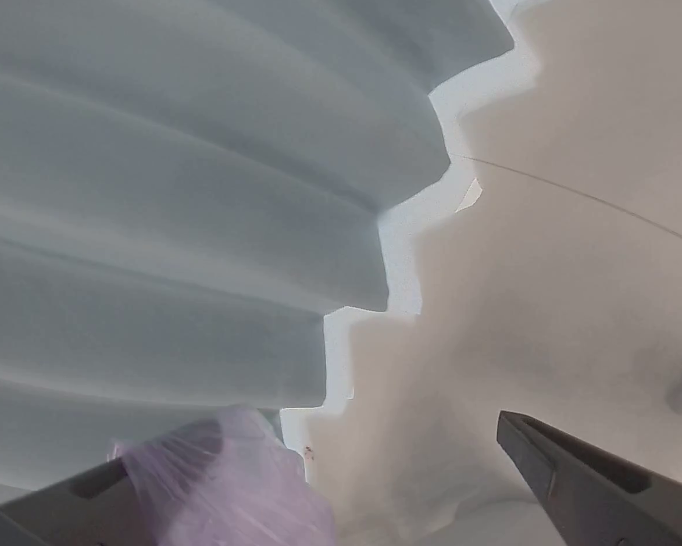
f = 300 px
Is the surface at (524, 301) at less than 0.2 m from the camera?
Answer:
no
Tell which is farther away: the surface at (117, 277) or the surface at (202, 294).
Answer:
the surface at (202, 294)
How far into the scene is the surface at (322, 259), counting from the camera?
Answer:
0.325 m
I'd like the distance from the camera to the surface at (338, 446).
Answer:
0.416 m
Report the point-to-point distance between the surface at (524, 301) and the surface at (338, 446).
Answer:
0.338 m
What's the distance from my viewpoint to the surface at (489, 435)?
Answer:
0.255 m
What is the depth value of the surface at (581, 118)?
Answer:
0.223 m
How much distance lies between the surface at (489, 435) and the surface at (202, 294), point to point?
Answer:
0.374 m
